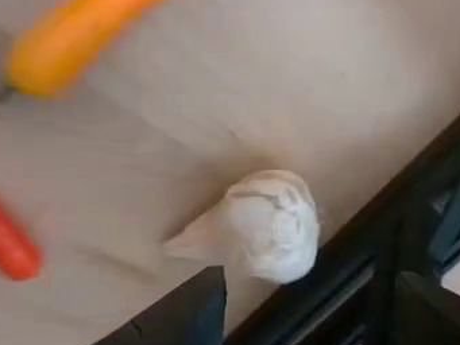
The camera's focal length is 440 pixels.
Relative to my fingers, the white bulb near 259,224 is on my left.
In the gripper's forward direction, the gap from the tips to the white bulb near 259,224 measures 6 cm.
